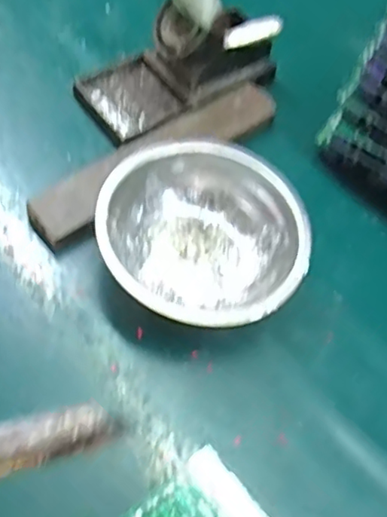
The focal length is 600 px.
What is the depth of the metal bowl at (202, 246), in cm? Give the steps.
Endpoints: (95, 233), (312, 235)
Real size ≈ 13.8 cm
Size in the image = sqrt((312 - 95)^2 + (235 - 233)^2) = 217 px
Depth = focal length * real size / size in the image = 600 * 13.8 / 217 = 38.2 cm
